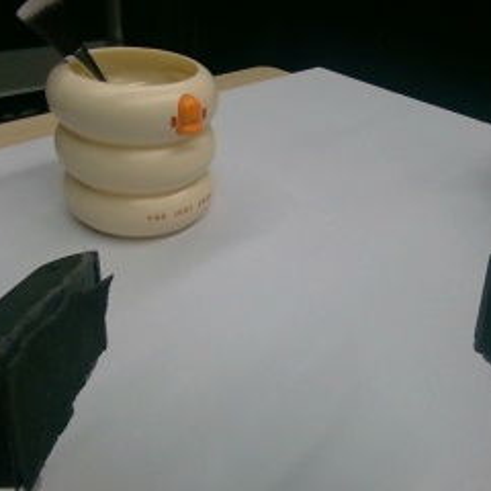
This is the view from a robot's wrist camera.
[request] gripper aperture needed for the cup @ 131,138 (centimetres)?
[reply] Approximately 10 cm
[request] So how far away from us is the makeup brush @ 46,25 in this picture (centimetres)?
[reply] Approximately 24 cm
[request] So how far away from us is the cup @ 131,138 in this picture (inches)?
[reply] Approximately 10 in
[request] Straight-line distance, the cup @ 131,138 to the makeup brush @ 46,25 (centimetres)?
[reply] Approximately 7 cm
